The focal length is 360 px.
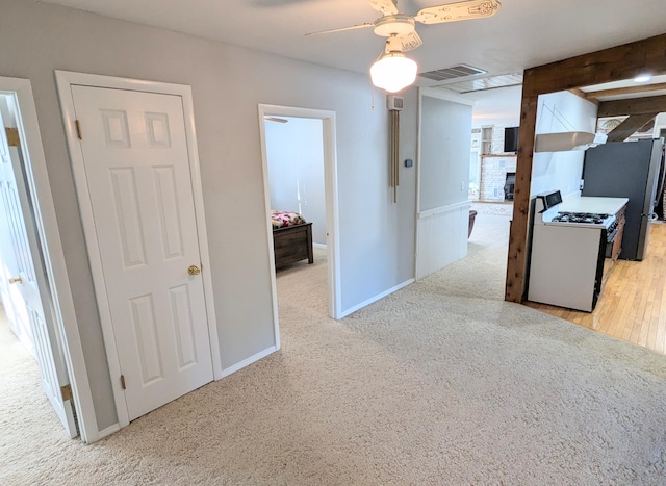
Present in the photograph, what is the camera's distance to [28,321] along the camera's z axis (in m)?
2.68

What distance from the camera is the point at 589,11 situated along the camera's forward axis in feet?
6.92

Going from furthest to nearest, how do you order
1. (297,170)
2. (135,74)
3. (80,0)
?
(297,170), (135,74), (80,0)

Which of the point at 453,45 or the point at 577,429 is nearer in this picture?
the point at 577,429

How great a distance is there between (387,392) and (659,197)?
370 inches

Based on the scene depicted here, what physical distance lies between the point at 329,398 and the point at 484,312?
2.11 metres

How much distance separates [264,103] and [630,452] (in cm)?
321

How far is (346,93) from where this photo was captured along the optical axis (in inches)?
135

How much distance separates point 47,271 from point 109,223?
1.30ft

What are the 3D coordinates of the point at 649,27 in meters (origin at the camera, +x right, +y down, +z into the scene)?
(2.15, -1.46, 2.42)

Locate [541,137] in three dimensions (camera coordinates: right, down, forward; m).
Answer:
(2.15, -1.08, 3.68)

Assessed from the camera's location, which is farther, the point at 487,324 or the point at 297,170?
the point at 297,170

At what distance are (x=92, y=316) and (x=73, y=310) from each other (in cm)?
11

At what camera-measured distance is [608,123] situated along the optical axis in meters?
8.80

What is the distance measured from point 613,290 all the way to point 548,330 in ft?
5.46

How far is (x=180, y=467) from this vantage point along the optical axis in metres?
1.97

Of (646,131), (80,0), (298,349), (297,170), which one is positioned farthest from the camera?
(646,131)

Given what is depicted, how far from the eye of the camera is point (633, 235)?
5.40 meters

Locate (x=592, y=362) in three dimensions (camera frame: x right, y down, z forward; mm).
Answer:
(2064, 951, 2840)

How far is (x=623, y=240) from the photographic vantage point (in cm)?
547

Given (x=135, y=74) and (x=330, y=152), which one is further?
(x=330, y=152)

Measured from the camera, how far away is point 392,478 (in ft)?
6.12

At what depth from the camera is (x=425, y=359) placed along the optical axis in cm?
295
